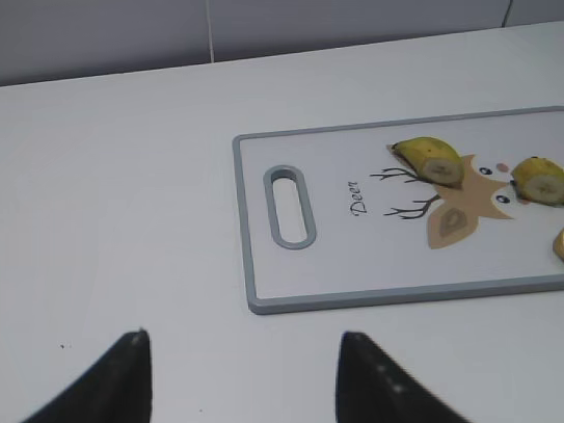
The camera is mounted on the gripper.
the banana @ (x=537, y=176) side relative to gripper (left/right): right
the banana @ (x=537, y=176) forward separation from the gripper tips along the gripper's pointing direction: 340 mm
